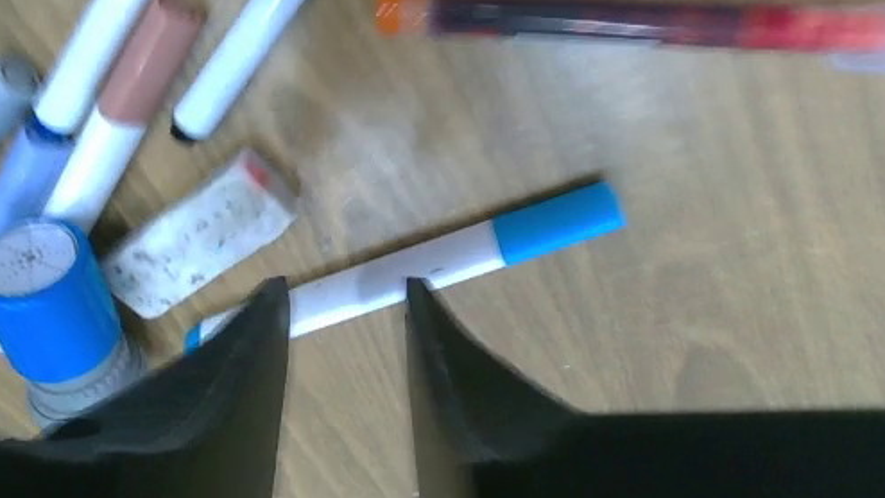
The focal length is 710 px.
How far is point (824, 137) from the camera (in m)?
0.164
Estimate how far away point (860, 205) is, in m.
0.173
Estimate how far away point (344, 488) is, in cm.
24.2
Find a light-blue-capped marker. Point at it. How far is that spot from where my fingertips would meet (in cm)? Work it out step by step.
Where the fingertips would meet: pixel (345, 294), depth: about 14.9 cm
Light-blue-capped marker: pixel (541, 228), depth: about 17.0 cm
Ahead = object depth - fingertip depth = 17.0 - 14.9 = 2.1 cm
Right of the fingertips: about 4.7 cm
Down from the fingertips: about -1.3 cm
Straight-line distance = sqrt(ahead^2 + right^2 + down^2) = sqrt(2.1^2 + 4.7^2 + (-1.3)^2) = 5.3 cm
